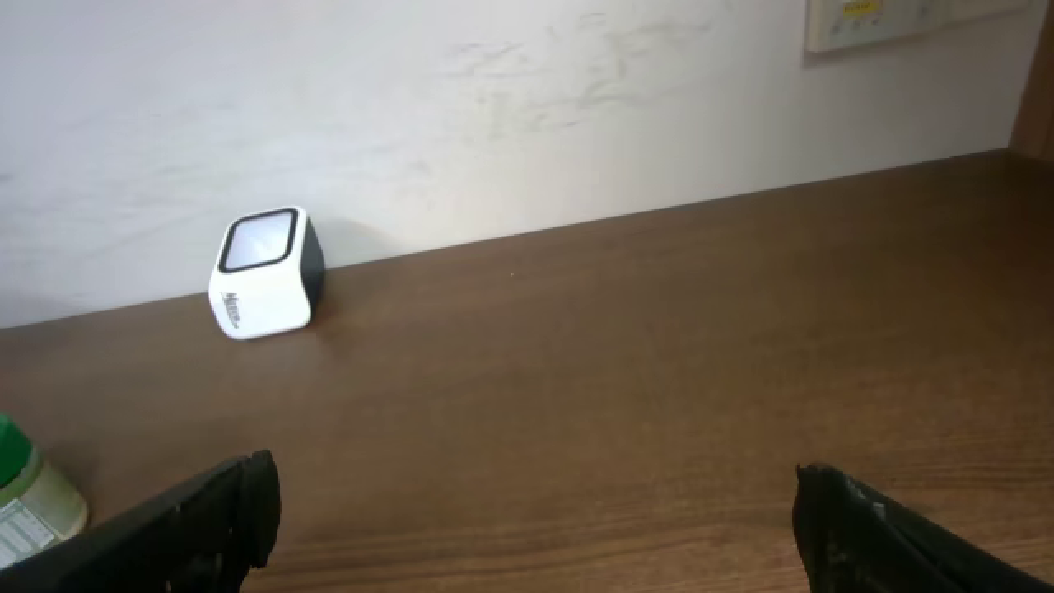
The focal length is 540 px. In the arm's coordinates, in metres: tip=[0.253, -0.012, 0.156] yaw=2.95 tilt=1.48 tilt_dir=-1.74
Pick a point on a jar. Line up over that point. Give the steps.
Jar: pixel (41, 503)
Going straight down, the gripper lands: below the image
Error right in the image ~ -0.311 m
Error up in the image ~ 0.141 m
Image right, in the arm's axes = (cos(yaw), sin(yaw)) = (cos(2.95), sin(2.95)) = (-0.982, 0.190)
Image up, in the arm's axes = (-sin(yaw), cos(yaw)) = (-0.190, -0.982)
Move = error right * image right + error up * image up = -0.311 * (-0.982, 0.190) + 0.141 * (-0.190, -0.982) = (0.279, -0.198) m
New position = tip + move = (0.253, -0.012) + (0.279, -0.198) = (0.532, -0.210) m
Distance to move = sqrt(0.279**2 + (-0.198)**2) = 0.342 m
Lined up already (within 0.02 m)? 0.342 >= 0.02, so no
